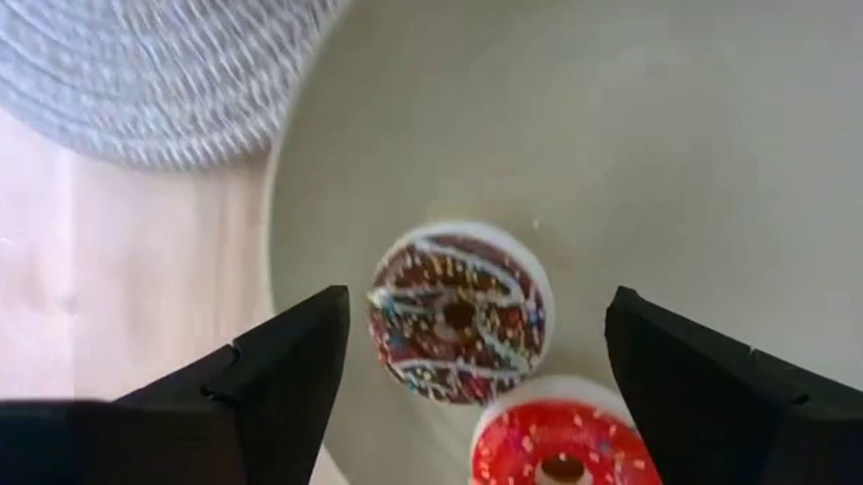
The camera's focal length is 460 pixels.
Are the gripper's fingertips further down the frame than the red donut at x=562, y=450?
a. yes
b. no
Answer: b
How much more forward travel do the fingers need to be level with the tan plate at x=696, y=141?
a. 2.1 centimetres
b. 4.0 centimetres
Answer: a
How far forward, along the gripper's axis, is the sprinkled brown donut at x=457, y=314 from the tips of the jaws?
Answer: 0.8 centimetres
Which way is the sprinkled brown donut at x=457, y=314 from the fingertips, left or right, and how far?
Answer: Left by 0.7 centimetres
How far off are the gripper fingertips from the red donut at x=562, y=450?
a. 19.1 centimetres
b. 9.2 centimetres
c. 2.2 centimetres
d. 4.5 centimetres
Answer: d
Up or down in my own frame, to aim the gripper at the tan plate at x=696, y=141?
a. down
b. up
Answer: b
